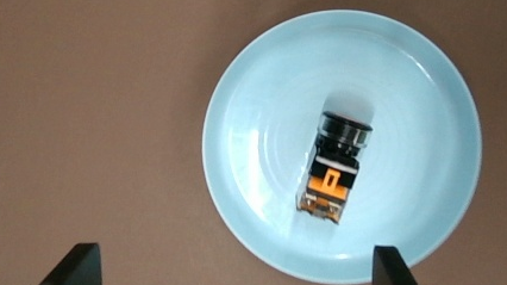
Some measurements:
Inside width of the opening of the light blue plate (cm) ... 17.0cm
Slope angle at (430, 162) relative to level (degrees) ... 4°
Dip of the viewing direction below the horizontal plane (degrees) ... 79°
